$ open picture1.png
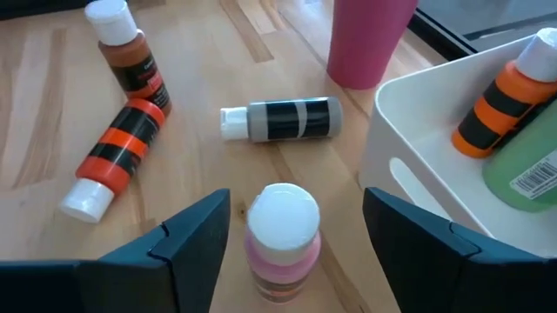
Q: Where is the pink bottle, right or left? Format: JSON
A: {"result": "right"}
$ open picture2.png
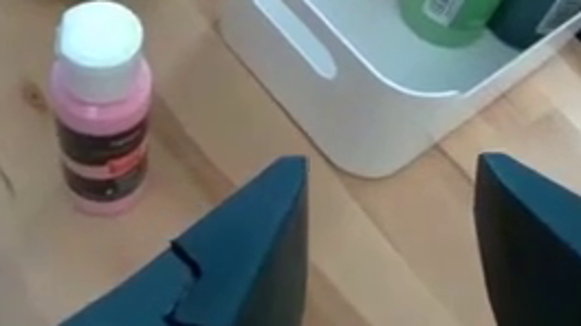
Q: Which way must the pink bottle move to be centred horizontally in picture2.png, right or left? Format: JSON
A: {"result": "right"}
